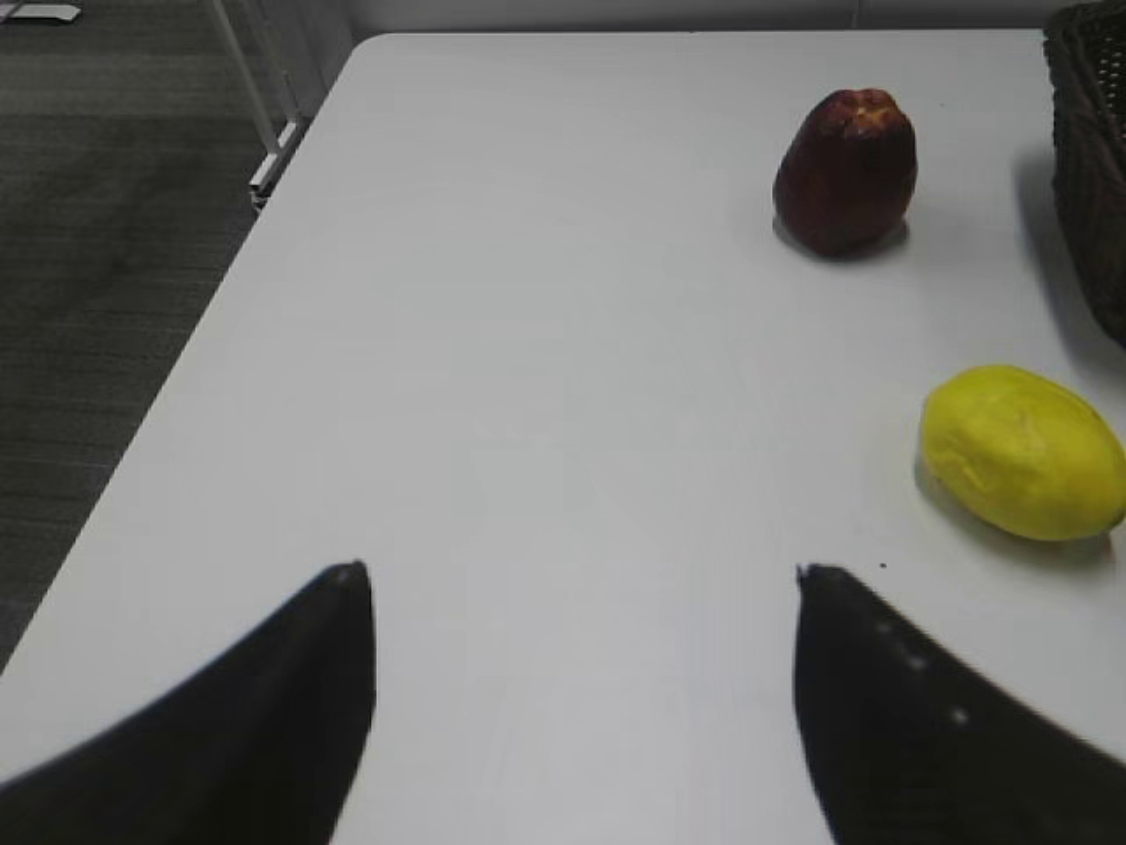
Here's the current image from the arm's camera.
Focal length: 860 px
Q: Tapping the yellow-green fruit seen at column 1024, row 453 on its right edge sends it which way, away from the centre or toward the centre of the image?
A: toward the centre
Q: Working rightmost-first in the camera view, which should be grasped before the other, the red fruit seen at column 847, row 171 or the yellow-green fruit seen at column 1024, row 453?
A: the yellow-green fruit
